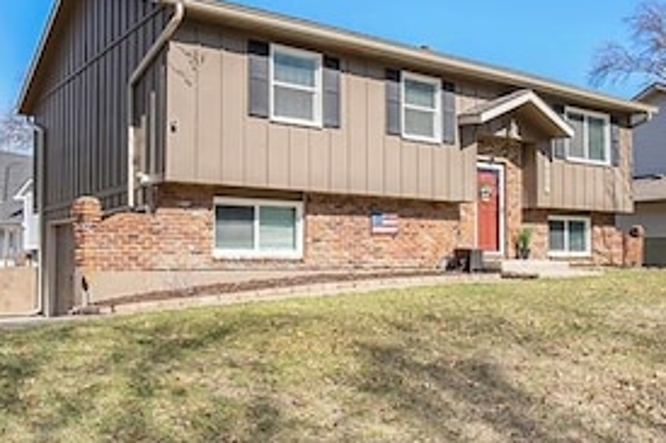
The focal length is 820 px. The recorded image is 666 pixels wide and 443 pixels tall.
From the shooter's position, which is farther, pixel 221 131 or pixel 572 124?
pixel 572 124

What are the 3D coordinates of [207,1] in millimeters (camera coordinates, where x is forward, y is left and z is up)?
(12720, 1974, 3480)

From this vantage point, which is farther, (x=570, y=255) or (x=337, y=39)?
(x=570, y=255)

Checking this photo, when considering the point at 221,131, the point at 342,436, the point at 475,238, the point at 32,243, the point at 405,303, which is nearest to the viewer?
the point at 342,436

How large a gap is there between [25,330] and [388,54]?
839 cm

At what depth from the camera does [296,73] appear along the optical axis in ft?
46.9

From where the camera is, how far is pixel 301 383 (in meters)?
6.80

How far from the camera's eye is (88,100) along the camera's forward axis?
17.1 metres

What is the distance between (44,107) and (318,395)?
16.8 meters

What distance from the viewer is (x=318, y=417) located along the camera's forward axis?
19.8 feet

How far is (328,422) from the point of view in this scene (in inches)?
234

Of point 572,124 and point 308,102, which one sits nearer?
point 308,102

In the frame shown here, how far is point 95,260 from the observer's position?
12.4 meters

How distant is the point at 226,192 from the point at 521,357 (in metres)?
7.28

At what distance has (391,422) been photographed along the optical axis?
597 cm

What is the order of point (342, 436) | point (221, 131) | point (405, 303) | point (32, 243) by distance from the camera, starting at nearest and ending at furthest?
point (342, 436)
point (405, 303)
point (221, 131)
point (32, 243)

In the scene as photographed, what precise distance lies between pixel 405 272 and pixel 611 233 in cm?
787

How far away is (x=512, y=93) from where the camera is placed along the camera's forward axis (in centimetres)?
1786

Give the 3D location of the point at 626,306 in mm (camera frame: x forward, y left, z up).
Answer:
(10716, -3885, -1111)

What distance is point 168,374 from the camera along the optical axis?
279 inches

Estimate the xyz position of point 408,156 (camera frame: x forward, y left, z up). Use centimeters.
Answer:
(1576, -147, 129)

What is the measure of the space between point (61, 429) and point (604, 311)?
698cm

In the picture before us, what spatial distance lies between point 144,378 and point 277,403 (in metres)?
1.29
